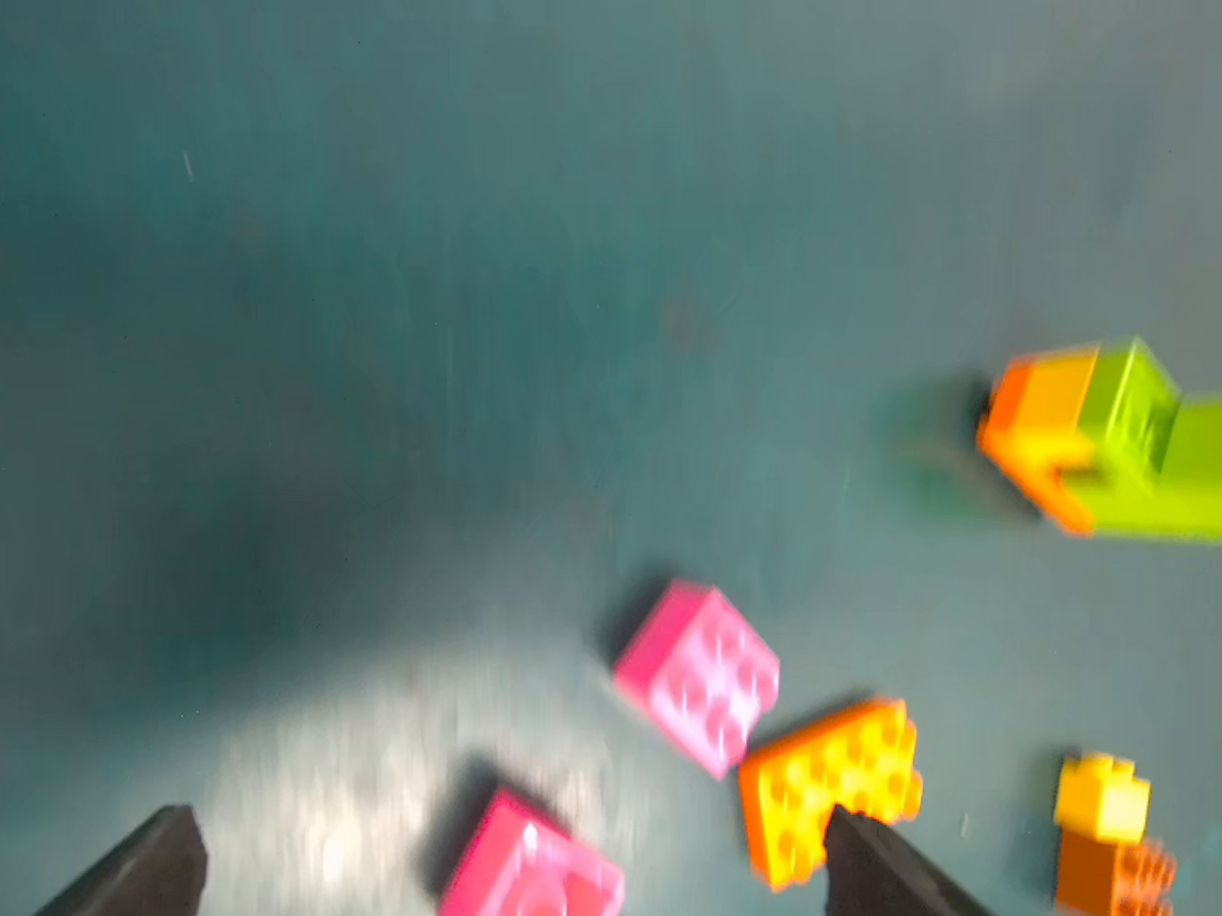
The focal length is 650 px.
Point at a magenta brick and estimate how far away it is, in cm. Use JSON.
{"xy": [697, 670], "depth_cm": 16.6}
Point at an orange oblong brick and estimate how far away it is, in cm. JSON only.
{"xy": [838, 762], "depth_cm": 19.4}
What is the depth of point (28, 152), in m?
0.126
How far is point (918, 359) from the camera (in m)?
0.222
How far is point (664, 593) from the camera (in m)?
0.182
